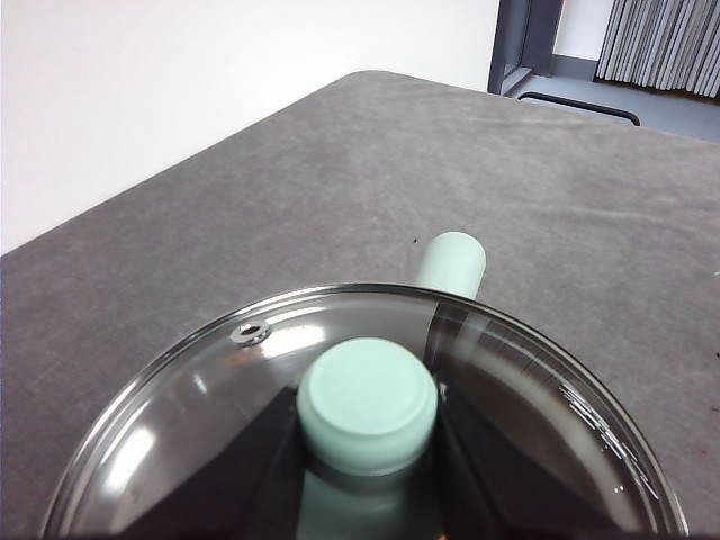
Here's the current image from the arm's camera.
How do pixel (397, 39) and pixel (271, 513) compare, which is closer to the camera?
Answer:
pixel (271, 513)
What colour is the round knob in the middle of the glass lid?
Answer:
Pale mint green
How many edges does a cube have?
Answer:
Twelve
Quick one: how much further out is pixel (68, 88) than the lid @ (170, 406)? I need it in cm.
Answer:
29.4
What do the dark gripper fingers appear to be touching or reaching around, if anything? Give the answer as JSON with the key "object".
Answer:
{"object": "the knob of the lid"}
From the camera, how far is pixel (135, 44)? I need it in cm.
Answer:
48.4
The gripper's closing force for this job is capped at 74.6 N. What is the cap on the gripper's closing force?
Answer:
74.6 N
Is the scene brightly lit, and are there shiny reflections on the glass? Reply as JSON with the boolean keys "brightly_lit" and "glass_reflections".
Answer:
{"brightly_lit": true, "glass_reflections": true}
